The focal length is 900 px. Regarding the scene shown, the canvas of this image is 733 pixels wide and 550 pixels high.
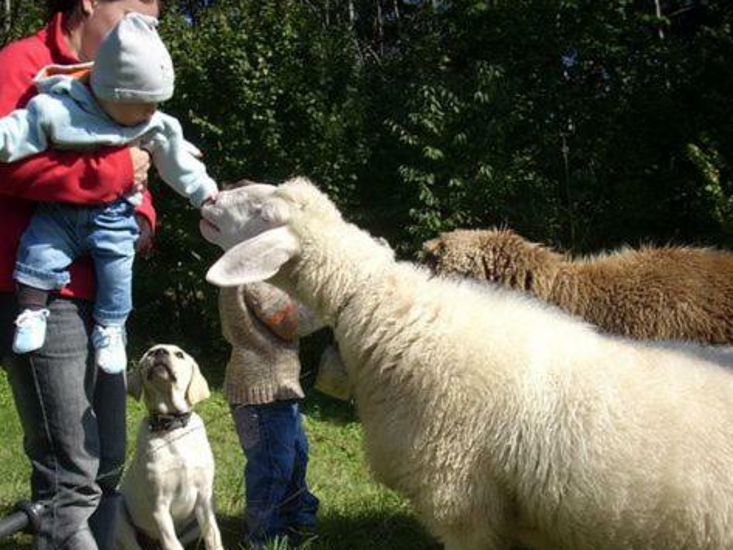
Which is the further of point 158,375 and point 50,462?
point 158,375

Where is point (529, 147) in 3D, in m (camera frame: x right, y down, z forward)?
(2.09, -1.63, 11.75)

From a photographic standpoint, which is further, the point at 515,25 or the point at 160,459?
the point at 515,25

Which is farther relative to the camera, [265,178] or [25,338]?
[265,178]

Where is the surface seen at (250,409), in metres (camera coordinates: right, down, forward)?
(-0.62, 0.72, 4.76)

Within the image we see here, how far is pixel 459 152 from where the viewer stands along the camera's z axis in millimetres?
10599

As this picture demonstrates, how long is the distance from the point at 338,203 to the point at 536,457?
27.0 feet

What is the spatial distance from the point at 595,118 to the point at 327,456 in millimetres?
6318

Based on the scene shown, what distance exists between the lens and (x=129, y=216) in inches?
132

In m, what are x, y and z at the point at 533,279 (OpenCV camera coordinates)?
(0.98, 0.03, 5.30)

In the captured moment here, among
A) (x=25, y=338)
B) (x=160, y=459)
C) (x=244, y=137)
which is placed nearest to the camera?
(x=25, y=338)

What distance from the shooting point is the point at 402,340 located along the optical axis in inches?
139

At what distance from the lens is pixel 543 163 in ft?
38.3

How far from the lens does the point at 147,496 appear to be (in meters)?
4.69

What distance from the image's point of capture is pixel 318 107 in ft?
38.1

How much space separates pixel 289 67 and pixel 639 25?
15.9 feet

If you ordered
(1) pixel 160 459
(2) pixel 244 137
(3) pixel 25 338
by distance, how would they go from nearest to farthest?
(3) pixel 25 338 < (1) pixel 160 459 < (2) pixel 244 137

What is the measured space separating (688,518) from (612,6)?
10767mm

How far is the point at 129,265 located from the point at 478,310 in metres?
1.37

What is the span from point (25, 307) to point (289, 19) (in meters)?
10.6

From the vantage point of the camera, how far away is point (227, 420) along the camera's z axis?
31.1 feet

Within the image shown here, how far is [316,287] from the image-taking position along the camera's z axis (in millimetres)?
3653

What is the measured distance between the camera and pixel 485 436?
332cm
